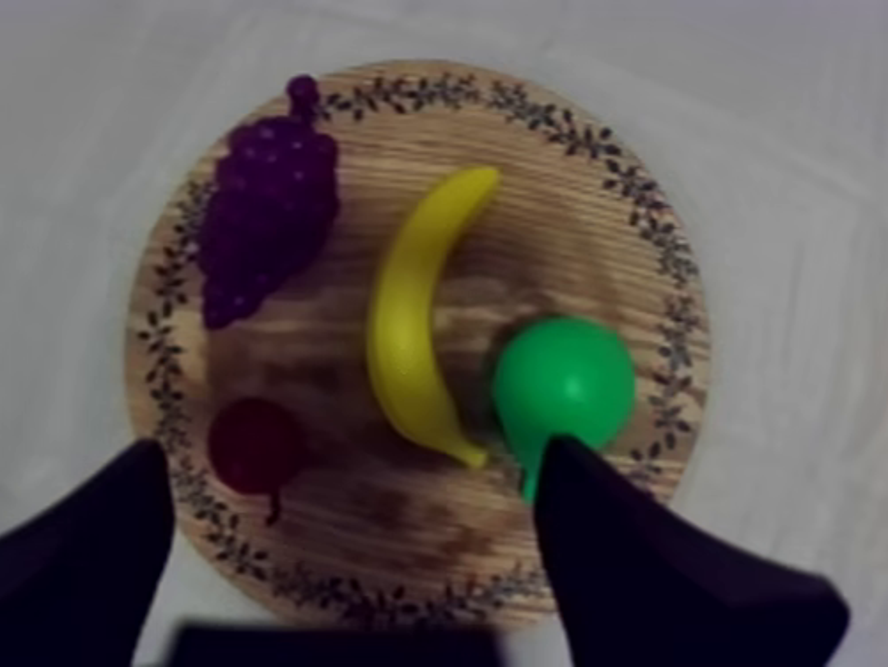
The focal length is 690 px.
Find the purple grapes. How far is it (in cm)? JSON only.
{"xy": [268, 203], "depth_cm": 31.0}
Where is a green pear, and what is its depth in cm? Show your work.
Pixel: (566, 382)
Edge pixels: (502, 432), (625, 344)
Span in pixels = √((625 − 502)² + (432 − 344)²) = 151 px
True span ≈ 6.8 cm
Depth = focal length × true span / span in pixels = 690 × 6.8 / 151 = 31.1 cm
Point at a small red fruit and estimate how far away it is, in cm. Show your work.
Pixel: (259, 444)
Edge pixels: (230, 487), (282, 407)
Span in pixels = √((282 − 230)² + (487 − 407)²) = 95 px
True span ≈ 4.7 cm
Depth = focal length × true span / span in pixels = 690 × 4.7 / 95 = 34.1 cm
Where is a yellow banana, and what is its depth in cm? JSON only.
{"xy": [419, 329], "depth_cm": 32.0}
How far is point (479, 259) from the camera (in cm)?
35.0
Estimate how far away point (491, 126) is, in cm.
34.9
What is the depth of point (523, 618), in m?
0.324
